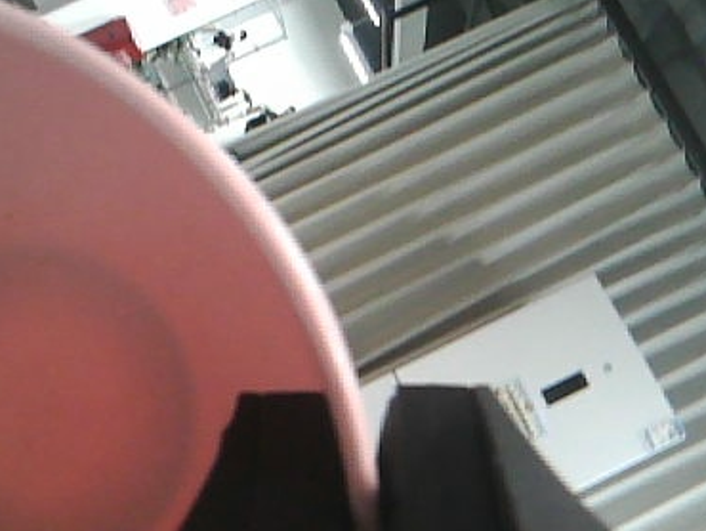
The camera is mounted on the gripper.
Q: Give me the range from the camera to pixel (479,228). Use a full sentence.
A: In this image, the depth of pixel (479,228) is roughly 3.34 m.
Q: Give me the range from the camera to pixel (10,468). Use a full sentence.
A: In this image, the depth of pixel (10,468) is roughly 0.16 m.
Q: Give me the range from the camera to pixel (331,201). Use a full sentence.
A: In this image, the depth of pixel (331,201) is roughly 3.57 m.
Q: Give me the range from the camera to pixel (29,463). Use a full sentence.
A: In this image, the depth of pixel (29,463) is roughly 0.16 m.
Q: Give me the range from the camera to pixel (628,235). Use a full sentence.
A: In this image, the depth of pixel (628,235) is roughly 3.21 m.
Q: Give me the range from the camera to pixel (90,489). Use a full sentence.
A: In this image, the depth of pixel (90,489) is roughly 0.16 m.
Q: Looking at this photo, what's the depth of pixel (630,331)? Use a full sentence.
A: The distance from the camera to pixel (630,331) comes out to 2.95 m.
